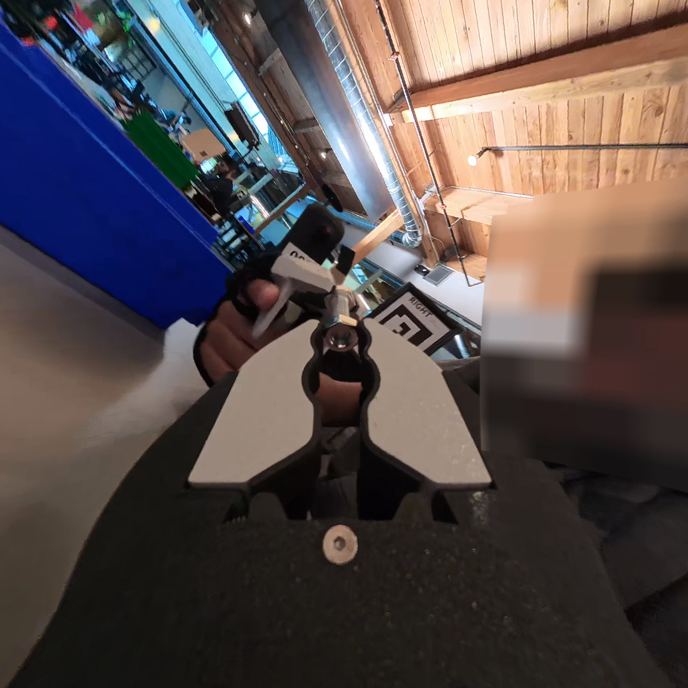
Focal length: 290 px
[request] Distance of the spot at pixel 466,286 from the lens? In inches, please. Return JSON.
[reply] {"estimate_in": 184.5}
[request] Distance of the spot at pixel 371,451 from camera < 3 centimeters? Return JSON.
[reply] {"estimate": false}
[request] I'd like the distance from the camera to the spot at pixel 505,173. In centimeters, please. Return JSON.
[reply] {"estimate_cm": 332.1}
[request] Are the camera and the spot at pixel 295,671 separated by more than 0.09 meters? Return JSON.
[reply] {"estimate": false}
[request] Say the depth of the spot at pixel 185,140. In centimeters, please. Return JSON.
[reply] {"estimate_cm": 209.7}
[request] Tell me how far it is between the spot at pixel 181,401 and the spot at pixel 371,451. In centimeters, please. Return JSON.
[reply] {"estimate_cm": 24.3}
